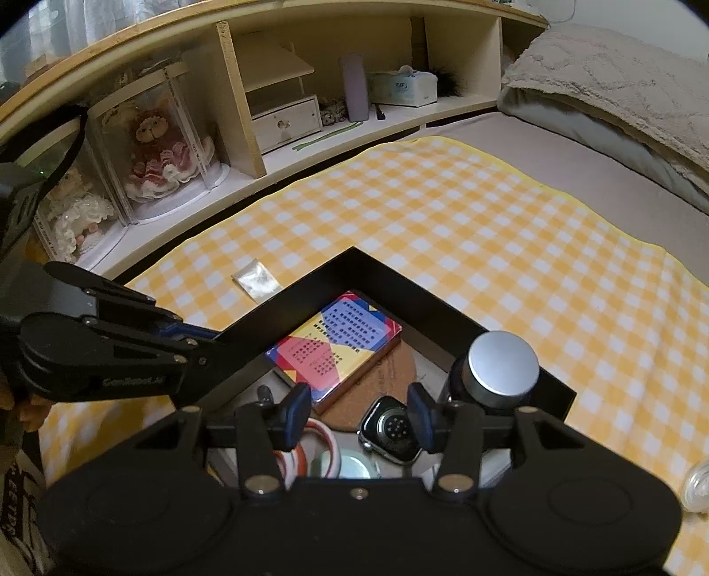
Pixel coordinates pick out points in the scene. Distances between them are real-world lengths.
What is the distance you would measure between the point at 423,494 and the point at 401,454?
162mm

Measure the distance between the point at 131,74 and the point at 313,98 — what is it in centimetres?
34.1

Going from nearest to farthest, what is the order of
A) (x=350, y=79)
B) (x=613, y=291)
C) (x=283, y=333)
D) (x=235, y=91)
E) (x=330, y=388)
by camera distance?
(x=330, y=388), (x=283, y=333), (x=613, y=291), (x=235, y=91), (x=350, y=79)

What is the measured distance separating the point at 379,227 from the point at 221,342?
239mm

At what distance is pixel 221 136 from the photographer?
46.0 cm

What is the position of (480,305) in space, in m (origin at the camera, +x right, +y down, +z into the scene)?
(0.113, -0.002, 0.301)

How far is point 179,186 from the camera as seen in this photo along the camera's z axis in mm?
430

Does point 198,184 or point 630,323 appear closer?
point 630,323

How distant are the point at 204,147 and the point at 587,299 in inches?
22.29

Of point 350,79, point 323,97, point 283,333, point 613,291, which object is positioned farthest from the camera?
point 323,97

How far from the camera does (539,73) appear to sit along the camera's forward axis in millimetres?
528

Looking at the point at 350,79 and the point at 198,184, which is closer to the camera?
the point at 198,184

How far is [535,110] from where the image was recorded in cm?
60.8

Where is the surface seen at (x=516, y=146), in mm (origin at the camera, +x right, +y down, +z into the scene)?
(304, -316, 541)

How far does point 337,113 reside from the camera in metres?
0.598

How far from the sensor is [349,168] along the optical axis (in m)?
0.477

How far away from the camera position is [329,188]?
44.4cm

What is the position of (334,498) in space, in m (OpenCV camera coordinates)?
(-0.005, 0.035, 0.053)

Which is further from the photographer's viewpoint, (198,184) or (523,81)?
(523,81)

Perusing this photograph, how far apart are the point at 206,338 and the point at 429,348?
16.3 cm

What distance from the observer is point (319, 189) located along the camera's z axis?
44.2 centimetres

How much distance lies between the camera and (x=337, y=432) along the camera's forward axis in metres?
0.225

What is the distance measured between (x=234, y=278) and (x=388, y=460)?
0.772 ft
